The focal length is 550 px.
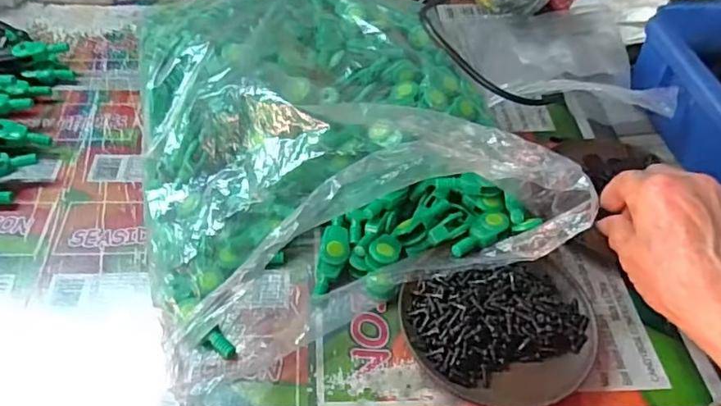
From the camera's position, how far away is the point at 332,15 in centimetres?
44.6

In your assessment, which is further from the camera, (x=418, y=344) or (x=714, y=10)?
(x=714, y=10)

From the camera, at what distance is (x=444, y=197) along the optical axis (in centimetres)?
39.0

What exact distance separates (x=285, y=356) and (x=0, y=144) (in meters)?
0.28

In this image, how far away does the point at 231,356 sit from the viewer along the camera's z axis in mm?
318

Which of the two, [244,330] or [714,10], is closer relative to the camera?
[244,330]

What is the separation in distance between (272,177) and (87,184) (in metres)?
0.17

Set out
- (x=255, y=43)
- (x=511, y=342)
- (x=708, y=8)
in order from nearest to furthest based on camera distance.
(x=511, y=342), (x=255, y=43), (x=708, y=8)

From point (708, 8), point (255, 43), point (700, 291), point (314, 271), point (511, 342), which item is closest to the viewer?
point (700, 291)

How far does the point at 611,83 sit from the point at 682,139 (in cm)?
7.9

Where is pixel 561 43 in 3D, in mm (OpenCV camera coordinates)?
(189, -150, 528)

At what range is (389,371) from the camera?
321 millimetres

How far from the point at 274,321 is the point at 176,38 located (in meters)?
0.23

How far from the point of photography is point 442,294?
32.9cm

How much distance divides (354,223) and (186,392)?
0.15 metres

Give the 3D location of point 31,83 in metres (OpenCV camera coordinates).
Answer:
(-0.285, -0.103, 0.468)

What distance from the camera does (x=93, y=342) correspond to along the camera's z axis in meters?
0.32

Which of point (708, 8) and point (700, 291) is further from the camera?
point (708, 8)

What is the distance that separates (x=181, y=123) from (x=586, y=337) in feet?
0.96

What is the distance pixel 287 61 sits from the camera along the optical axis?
406 millimetres

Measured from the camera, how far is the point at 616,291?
0.37 m

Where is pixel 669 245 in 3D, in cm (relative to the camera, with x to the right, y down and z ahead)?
(16.7, 2.3, 30.2)

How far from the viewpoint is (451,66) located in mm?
437
